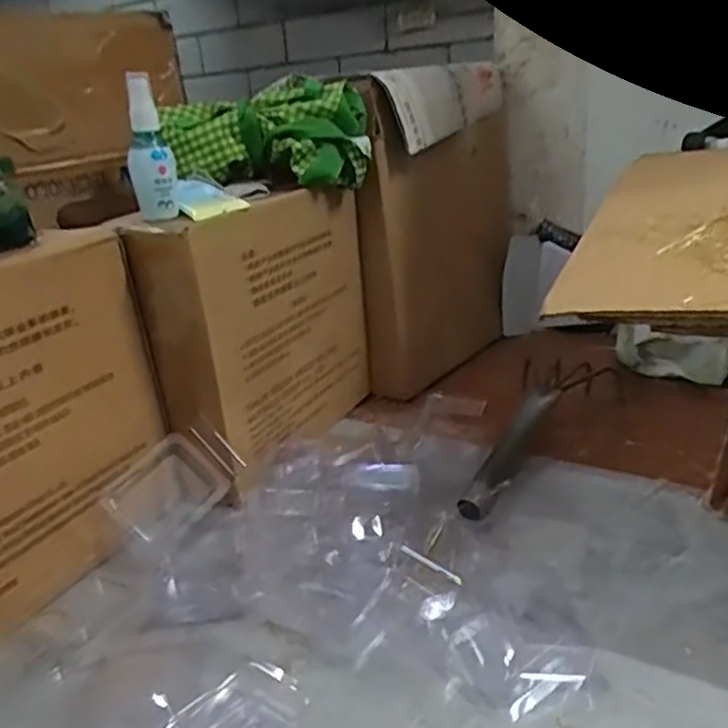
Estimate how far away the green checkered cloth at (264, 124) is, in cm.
73.7
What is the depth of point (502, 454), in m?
0.673
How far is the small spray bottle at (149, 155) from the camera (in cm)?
59.6
